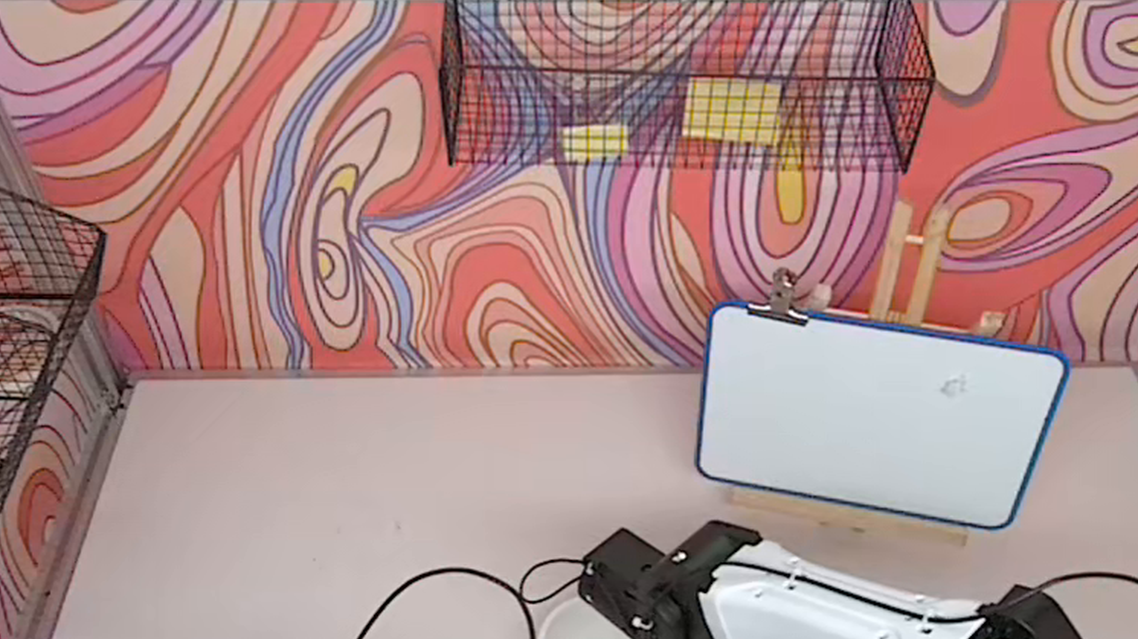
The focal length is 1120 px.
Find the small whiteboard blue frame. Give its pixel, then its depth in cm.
(766, 389), 101.0 cm
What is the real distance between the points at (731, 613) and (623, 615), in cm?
13.9
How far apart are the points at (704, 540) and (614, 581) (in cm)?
9.1
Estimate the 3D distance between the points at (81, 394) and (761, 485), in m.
0.747
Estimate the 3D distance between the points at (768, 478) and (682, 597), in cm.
39.6
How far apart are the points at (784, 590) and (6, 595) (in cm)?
78.6
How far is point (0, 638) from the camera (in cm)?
106.0
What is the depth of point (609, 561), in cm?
81.3
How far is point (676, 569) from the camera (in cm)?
73.6
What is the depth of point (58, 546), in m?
1.147
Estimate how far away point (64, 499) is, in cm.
118.1
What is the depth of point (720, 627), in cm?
69.9
